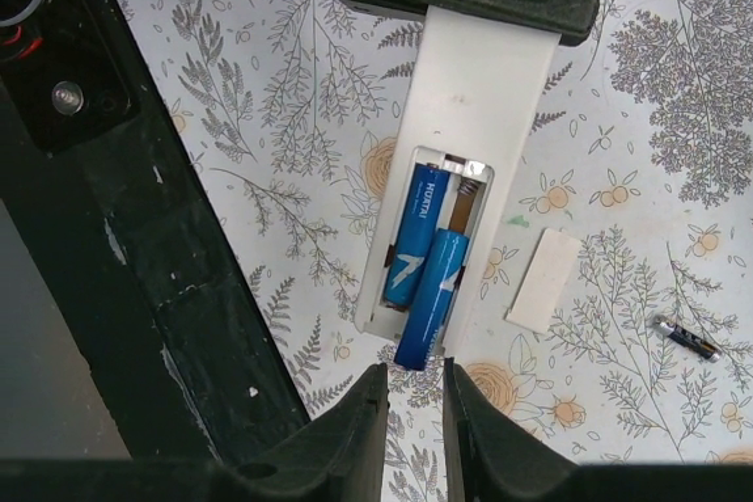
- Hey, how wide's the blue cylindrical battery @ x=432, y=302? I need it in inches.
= 0.4
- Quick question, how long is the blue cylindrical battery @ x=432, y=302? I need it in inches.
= 1.7
